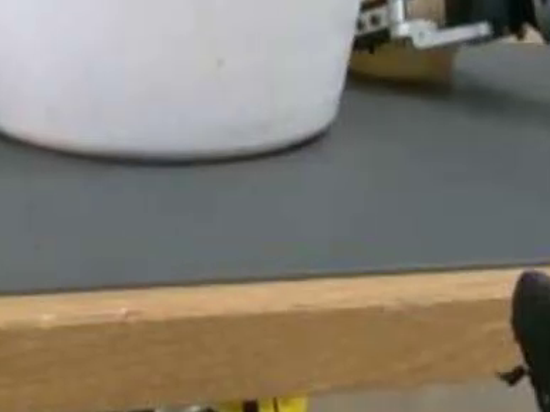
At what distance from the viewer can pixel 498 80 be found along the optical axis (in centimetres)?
51.5

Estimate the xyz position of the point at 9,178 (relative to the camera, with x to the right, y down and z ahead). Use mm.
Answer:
(-105, -9, 264)

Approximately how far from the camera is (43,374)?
0.639 feet

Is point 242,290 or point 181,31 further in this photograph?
point 181,31

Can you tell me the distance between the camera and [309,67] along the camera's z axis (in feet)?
1.03

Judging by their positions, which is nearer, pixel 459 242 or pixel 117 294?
pixel 117 294

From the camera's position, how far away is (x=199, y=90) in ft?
0.93

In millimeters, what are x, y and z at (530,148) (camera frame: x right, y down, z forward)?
(129, -21, 373)

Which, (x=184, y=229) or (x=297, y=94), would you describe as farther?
(x=297, y=94)

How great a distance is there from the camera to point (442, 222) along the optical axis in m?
0.28

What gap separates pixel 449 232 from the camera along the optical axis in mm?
268

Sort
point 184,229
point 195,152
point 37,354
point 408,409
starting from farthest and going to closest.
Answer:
point 408,409 → point 195,152 → point 184,229 → point 37,354

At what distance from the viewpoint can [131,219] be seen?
0.806 feet

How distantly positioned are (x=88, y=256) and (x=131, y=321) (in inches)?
1.23

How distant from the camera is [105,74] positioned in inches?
10.58

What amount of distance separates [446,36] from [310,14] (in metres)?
0.16

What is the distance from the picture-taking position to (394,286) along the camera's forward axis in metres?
0.23

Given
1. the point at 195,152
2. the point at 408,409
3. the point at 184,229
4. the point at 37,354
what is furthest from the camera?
the point at 408,409

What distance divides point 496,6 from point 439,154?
0.11 m

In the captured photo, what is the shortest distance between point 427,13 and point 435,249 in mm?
214

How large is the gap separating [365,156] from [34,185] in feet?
0.50

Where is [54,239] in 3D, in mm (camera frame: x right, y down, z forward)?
(-74, 8, 225)

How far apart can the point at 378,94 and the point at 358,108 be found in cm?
3.7
